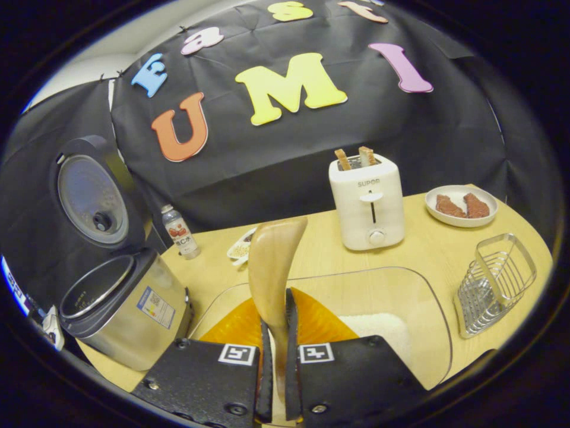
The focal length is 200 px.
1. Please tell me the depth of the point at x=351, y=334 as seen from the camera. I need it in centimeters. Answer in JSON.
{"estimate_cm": 7.6}
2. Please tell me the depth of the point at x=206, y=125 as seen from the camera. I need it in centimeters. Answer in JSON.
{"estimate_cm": 67.5}
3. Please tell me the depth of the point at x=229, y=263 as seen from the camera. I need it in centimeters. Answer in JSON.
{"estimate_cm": 47.9}
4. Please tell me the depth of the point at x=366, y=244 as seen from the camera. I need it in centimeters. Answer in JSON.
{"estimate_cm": 34.5}
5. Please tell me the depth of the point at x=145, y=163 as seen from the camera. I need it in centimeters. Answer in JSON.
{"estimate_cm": 72.7}
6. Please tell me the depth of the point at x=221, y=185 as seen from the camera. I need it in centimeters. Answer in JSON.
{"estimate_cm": 74.8}
